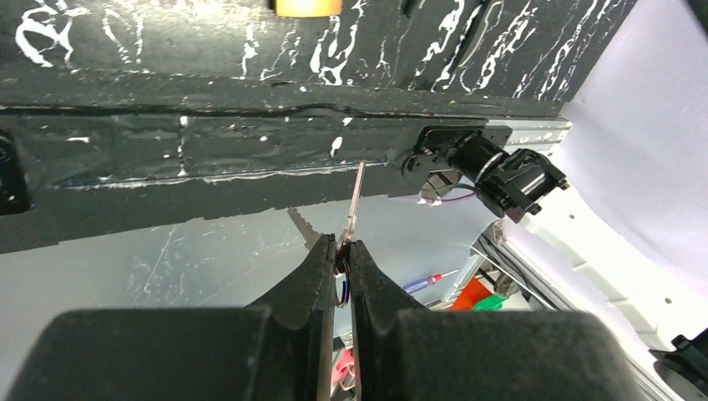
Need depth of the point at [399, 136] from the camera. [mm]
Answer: It's about 465 millimeters away.
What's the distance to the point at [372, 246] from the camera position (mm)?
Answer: I'd say 602 millimeters.
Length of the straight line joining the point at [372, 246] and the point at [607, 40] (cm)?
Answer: Roughly 50.4 centimeters.
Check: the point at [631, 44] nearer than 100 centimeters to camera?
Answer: Yep.
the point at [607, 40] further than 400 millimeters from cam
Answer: Yep.
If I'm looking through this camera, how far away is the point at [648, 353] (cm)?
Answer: It's 62.1 centimeters away.
